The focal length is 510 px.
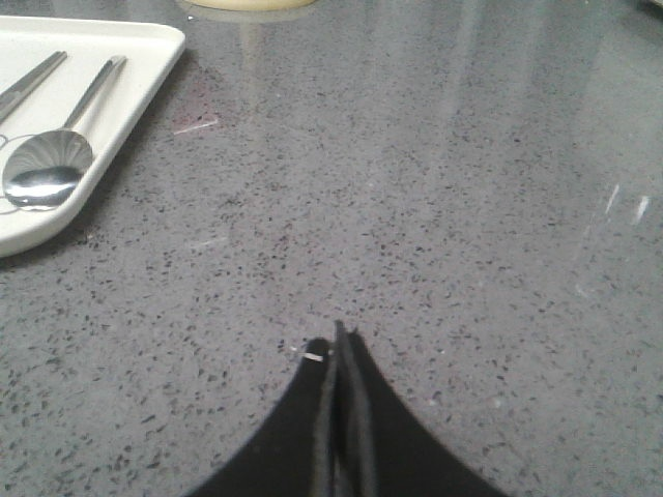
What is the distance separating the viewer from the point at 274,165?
0.260 metres

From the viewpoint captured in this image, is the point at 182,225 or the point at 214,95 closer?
the point at 182,225

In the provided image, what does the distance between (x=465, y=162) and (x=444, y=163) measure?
1.1 cm

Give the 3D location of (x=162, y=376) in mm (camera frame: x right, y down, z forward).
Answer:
(-51, 43, 157)

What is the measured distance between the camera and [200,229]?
0.215 meters

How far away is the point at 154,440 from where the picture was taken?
140mm

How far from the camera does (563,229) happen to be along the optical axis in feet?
0.746

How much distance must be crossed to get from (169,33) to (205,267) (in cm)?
25.4

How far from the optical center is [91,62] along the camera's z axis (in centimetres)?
35.3

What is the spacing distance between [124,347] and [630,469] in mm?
152

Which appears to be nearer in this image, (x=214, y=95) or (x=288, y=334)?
(x=288, y=334)

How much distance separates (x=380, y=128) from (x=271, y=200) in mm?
96

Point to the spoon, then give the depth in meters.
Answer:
[46, 171], 0.227 meters

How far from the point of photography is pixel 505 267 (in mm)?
204

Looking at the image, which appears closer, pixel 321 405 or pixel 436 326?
pixel 321 405

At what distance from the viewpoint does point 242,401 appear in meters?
0.151

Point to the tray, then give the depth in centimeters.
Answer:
(123,87), 32.3 centimeters

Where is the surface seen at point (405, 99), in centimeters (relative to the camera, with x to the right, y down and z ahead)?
(5.0, -8.9, 33.3)

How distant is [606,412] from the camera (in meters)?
0.154
